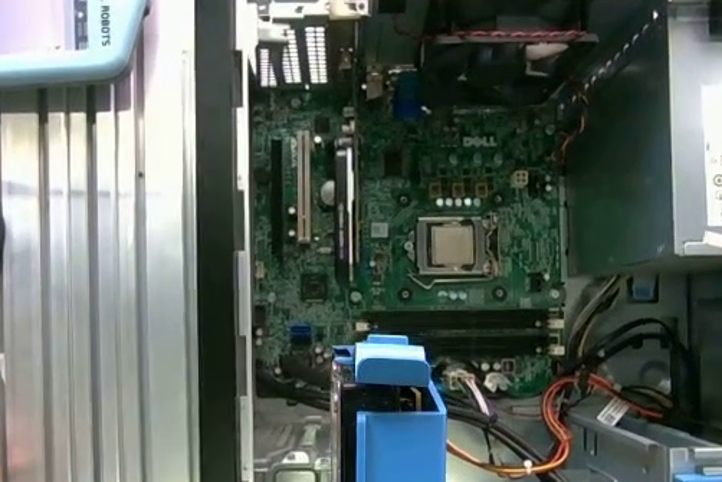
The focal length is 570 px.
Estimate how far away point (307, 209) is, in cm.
43.6
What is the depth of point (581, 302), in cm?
45.9
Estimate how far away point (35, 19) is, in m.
0.437
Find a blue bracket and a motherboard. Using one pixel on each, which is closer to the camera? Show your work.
Blue bracket: at (399, 442), depth ≈ 12.3 cm
Motherboard: at (412, 225), depth ≈ 44.8 cm
Comparison: 12.3 < 44.8
Answer: blue bracket
